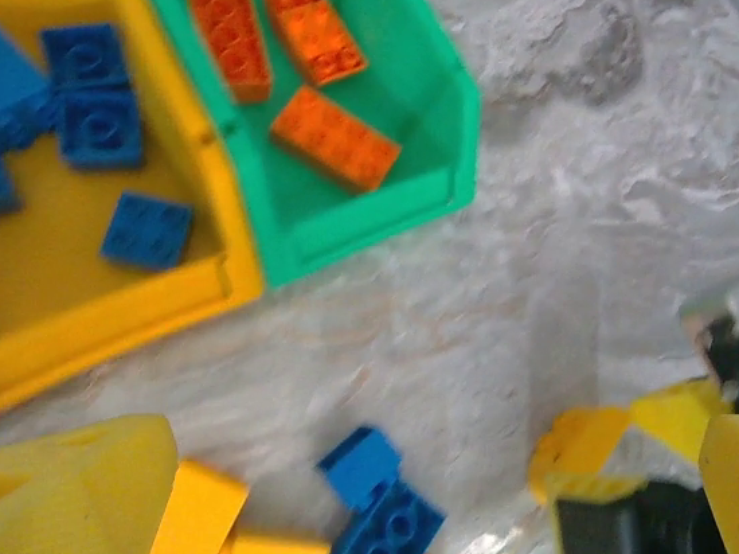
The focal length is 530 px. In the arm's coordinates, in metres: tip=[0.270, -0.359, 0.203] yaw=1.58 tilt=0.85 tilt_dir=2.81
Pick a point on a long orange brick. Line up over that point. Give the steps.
Long orange brick: at (308, 24)
Where the gripper would land: (302, 439)
Error right in the image ≈ -0.018 m
Error up in the image ≈ 0.219 m
Image right, in the arm's axes = (cos(yaw), sin(yaw)) = (cos(1.58), sin(1.58)) = (-0.009, 1.000)
Image up, in the arm's axes = (-sin(yaw), cos(yaw)) = (-1.000, -0.009)
Move = error right * image right + error up * image up = -0.018 * (-0.009, 1.000) + 0.219 * (-1.000, -0.009) = (-0.219, -0.020) m
Target = tip + move = (0.270, -0.359) + (-0.219, -0.020) = (0.051, -0.379) m
Distance to move = sqrt((-0.219)^2 + (-0.020)^2) = 0.220 m
Lined up to begin with (within 0.02 m)? 0.220 >= 0.02, so no
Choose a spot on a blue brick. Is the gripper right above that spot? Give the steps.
Blue brick: at (149, 229)
Where the gripper would land: (302, 439)
Error right in the image ≈ -0.078 m
Error up in the image ≈ 0.090 m
Image right, in the arm's axes = (cos(yaw), sin(yaw)) = (cos(1.58), sin(1.58)) = (-0.009, 1.000)
Image up, in the arm's axes = (-sin(yaw), cos(yaw)) = (-1.000, -0.009)
Move = error right * image right + error up * image up = -0.078 * (-0.009, 1.000) + 0.090 * (-1.000, -0.009) = (-0.089, -0.079) m
Target = tip + move = (0.270, -0.359) + (-0.089, -0.079) = (0.181, -0.438) m
Distance to move = sqrt((-0.089)^2 + (-0.079)^2) = 0.119 m
Lined up (within 0.02 m)? 0.119 >= 0.02, so no
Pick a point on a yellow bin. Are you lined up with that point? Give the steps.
Yellow bin: at (102, 300)
Where the gripper would land: (302, 439)
Error right in the image ≈ -0.087 m
Error up in the image ≈ 0.051 m
Image right, in the arm's axes = (cos(yaw), sin(yaw)) = (cos(1.58), sin(1.58)) = (-0.009, 1.000)
Image up, in the arm's axes = (-sin(yaw), cos(yaw)) = (-1.000, -0.009)
Move = error right * image right + error up * image up = -0.087 * (-0.009, 1.000) + 0.051 * (-1.000, -0.009) = (-0.050, -0.087) m
Target = tip + move = (0.270, -0.359) + (-0.050, -0.087) = (0.220, -0.446) m
Distance to move = sqrt((-0.050)^2 + (-0.087)^2) = 0.100 m
Lined up (within 0.02 m)? 0.100 >= 0.02, so no
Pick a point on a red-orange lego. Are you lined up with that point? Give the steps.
Red-orange lego: at (222, 3)
Where the gripper would land: (302, 439)
Error right in the image ≈ -0.064 m
Error up in the image ≈ 0.219 m
Image right, in the arm's axes = (cos(yaw), sin(yaw)) = (cos(1.58), sin(1.58)) = (-0.009, 1.000)
Image up, in the arm's axes = (-sin(yaw), cos(yaw)) = (-1.000, -0.009)
Move = error right * image right + error up * image up = -0.064 * (-0.009, 1.000) + 0.219 * (-1.000, -0.009) = (-0.218, -0.066) m
Target = tip + move = (0.270, -0.359) + (-0.218, -0.066) = (0.052, -0.425) m
Distance to move = sqrt((-0.218)^2 + (-0.066)^2) = 0.228 m
Lined up (within 0.02 m)? 0.228 >= 0.02, so no
